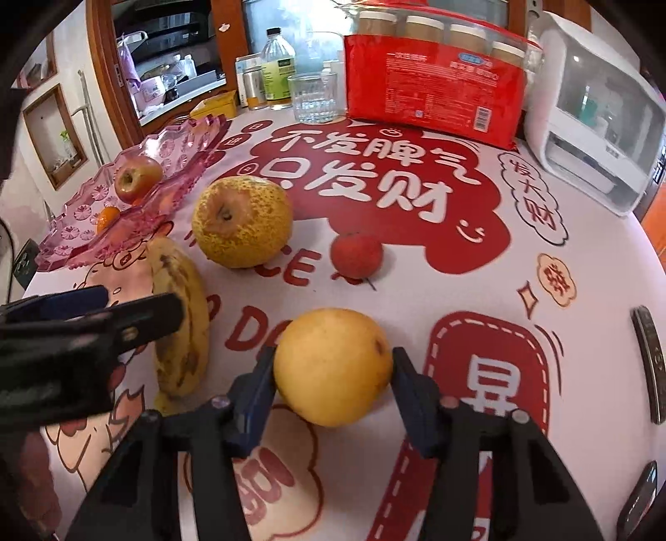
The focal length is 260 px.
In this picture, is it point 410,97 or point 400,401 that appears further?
point 410,97

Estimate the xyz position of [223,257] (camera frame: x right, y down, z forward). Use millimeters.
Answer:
(-70, -18, 149)

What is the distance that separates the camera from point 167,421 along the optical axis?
6.3 centimetres

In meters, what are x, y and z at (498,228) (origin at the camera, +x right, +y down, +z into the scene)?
(0.149, -0.053, 0.192)

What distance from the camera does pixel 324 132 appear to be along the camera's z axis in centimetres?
32.2

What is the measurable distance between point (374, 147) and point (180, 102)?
1399mm

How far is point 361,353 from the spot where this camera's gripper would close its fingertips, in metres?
0.04

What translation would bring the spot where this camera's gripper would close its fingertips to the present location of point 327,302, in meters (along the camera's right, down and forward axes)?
(-0.005, -0.027, 0.029)

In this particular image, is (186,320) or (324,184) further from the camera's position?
(324,184)

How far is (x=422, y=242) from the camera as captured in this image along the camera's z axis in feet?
0.60

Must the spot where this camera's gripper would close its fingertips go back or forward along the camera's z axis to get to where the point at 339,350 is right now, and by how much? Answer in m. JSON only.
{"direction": "back", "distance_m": 0.041}

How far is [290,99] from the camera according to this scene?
0.42 metres

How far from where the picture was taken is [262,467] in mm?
102

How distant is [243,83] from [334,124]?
13.22 inches

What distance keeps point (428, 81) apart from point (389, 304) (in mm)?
331

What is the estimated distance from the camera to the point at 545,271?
0.532ft

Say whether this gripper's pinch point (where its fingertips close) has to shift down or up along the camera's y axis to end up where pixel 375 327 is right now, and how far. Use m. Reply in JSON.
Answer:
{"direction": "up", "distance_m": 0.020}

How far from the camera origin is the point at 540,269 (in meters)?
0.16

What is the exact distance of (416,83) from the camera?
0.26 metres

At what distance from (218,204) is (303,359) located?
0.365 feet

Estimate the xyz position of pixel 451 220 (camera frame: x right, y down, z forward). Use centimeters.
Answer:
(10.1, -5.7, 19.8)

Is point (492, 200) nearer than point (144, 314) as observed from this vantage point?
No

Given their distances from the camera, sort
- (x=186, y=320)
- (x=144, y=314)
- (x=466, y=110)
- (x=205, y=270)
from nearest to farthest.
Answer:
(x=144, y=314), (x=186, y=320), (x=205, y=270), (x=466, y=110)

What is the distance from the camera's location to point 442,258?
17.4 cm

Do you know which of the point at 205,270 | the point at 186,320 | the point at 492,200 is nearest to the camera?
the point at 186,320

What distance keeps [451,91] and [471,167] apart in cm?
13.2

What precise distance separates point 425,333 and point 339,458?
8.5 centimetres
